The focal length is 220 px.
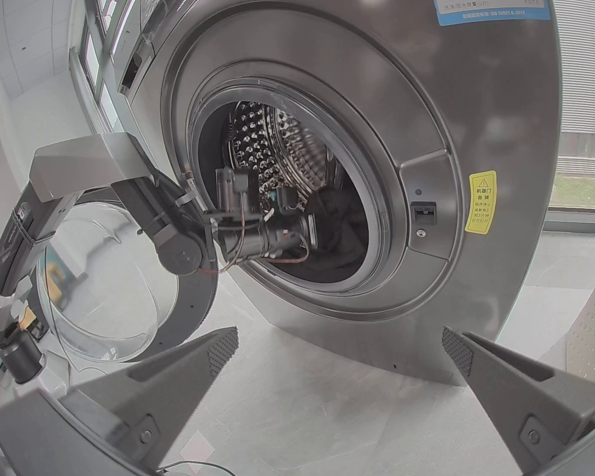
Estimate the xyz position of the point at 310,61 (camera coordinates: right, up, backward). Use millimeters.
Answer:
(5, 132, -135)

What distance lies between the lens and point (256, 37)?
0.462ft

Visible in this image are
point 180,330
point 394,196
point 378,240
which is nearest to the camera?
point 394,196

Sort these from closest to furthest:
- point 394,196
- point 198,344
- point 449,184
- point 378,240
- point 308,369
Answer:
1. point 198,344
2. point 449,184
3. point 394,196
4. point 378,240
5. point 308,369

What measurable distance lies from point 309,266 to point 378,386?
355 mm

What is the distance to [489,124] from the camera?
89mm

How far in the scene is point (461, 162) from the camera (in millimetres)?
116

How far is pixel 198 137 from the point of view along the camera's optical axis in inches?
10.81

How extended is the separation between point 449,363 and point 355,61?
450 mm

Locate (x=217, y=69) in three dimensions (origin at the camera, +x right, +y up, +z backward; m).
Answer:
(-0.090, 0.172, -0.188)

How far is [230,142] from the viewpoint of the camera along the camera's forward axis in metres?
0.336

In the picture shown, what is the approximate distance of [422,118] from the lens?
0.117 meters

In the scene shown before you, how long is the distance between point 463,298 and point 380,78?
226 millimetres

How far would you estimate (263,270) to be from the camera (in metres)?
0.454

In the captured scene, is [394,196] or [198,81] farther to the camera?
[198,81]

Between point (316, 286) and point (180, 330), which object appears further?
point (180, 330)

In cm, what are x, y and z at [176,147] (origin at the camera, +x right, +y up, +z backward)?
(-20.9, 14.7, -33.6)

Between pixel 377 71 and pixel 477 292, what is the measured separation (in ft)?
0.722

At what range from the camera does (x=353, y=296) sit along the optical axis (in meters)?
0.316

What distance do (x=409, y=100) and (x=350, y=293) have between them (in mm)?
266

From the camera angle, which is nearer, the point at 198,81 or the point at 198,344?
the point at 198,344

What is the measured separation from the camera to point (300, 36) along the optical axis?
0.123 metres

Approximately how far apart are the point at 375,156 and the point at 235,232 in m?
0.186
